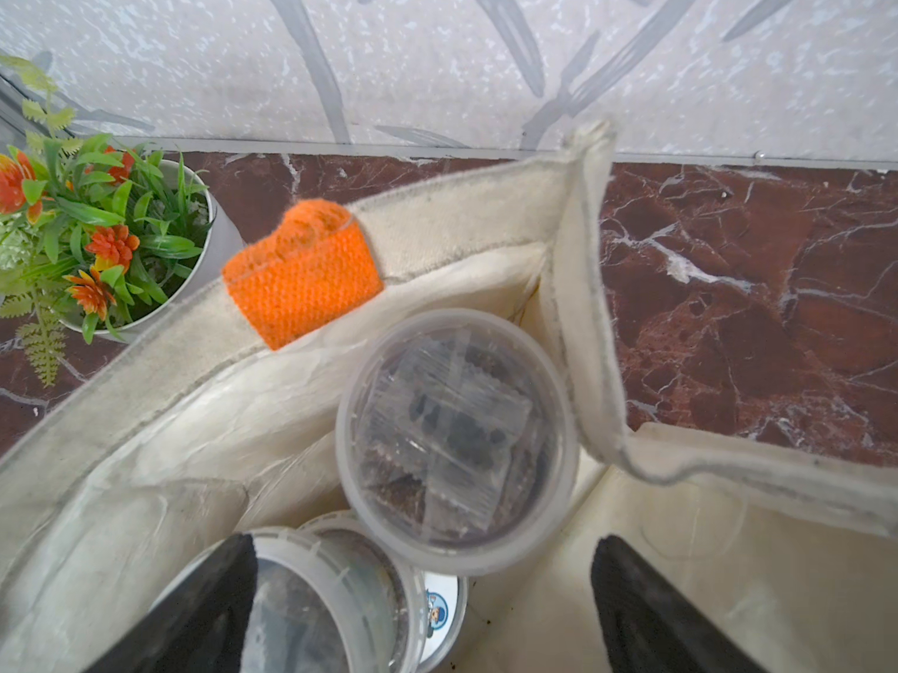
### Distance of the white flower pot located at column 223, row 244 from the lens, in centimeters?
I'd say 28.5 cm.

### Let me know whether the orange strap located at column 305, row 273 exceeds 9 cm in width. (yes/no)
no

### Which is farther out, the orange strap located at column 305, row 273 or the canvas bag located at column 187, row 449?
The canvas bag sits farther back.

